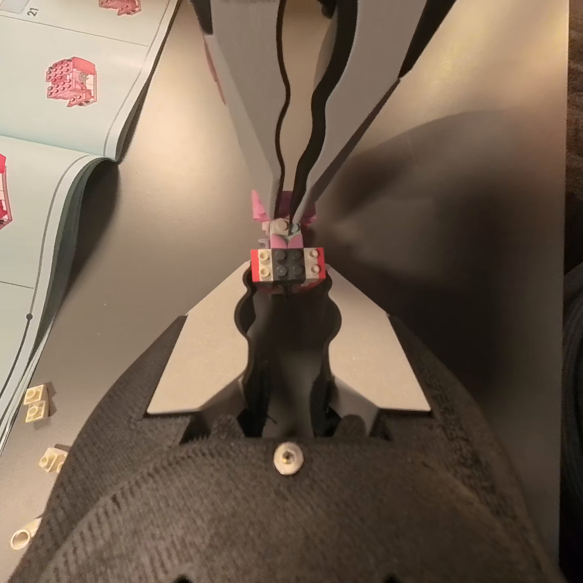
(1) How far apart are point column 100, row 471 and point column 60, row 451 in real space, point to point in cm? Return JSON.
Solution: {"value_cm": 11.3}
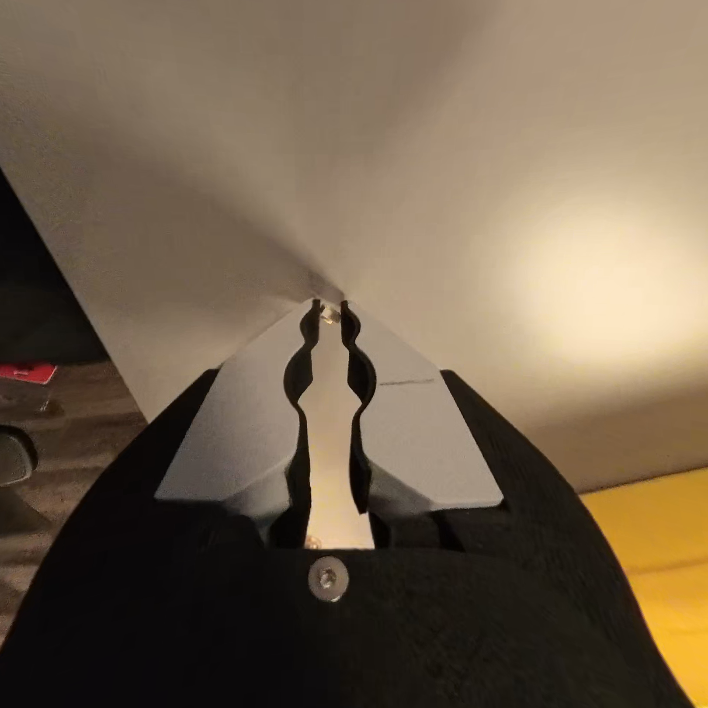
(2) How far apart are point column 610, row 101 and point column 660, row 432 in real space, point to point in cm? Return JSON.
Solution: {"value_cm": 18.4}
